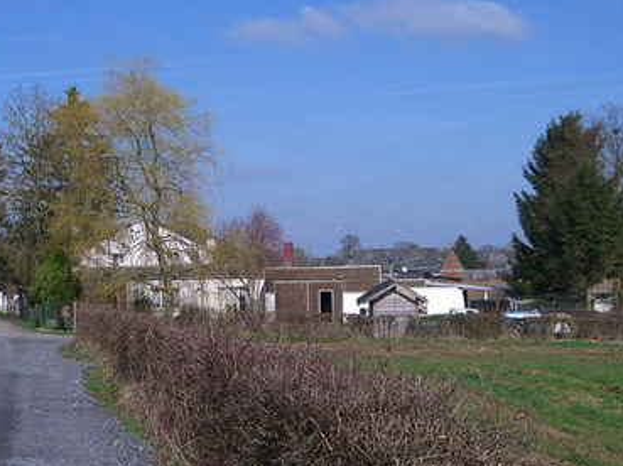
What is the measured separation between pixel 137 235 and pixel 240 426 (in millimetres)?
37237

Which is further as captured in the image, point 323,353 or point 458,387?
point 323,353

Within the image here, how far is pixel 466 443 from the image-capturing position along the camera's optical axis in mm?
4563

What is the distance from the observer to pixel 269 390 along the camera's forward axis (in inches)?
242

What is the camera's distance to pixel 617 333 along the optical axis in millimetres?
47537

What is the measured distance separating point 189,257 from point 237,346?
112 feet

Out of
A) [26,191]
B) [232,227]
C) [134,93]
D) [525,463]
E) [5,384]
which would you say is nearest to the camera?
[525,463]

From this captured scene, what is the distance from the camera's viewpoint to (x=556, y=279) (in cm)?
6475

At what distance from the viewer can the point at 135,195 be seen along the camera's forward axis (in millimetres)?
42733

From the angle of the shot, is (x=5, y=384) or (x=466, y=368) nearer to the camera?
(x=5, y=384)

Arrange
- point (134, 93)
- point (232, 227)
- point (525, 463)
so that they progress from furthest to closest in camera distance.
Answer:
point (232, 227), point (134, 93), point (525, 463)

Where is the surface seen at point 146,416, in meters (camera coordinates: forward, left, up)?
(13.27, 2.22, -2.45)

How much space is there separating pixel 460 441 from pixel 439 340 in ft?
133

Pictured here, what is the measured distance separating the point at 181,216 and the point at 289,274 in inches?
955

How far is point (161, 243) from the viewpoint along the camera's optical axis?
42.2 metres

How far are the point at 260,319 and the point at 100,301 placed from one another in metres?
32.7

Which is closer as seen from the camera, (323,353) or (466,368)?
(323,353)

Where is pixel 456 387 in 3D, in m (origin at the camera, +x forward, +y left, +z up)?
(5.85, -0.84, -0.90)

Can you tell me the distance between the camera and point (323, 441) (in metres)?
5.02

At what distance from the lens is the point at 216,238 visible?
1656 inches

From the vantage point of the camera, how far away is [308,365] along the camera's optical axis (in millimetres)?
6697

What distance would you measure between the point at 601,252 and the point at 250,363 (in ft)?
185

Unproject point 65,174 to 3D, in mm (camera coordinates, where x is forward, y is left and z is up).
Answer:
(57404, 14194, 3361)
